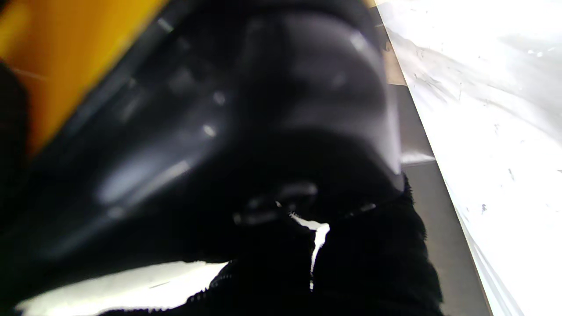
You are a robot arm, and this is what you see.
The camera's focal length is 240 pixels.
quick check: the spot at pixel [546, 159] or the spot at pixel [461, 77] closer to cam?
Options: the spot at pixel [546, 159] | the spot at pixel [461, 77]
the spot at pixel [546, 159]

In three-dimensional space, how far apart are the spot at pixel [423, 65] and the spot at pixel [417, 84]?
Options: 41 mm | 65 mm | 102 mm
65 mm

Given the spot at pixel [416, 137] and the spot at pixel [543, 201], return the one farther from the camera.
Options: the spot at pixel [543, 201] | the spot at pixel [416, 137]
the spot at pixel [416, 137]

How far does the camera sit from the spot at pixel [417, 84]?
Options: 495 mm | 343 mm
495 mm

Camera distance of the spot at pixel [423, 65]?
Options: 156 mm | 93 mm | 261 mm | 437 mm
437 mm

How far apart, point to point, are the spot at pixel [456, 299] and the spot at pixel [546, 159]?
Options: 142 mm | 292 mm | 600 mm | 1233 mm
292 mm

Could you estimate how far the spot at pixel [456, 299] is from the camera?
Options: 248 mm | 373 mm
373 mm

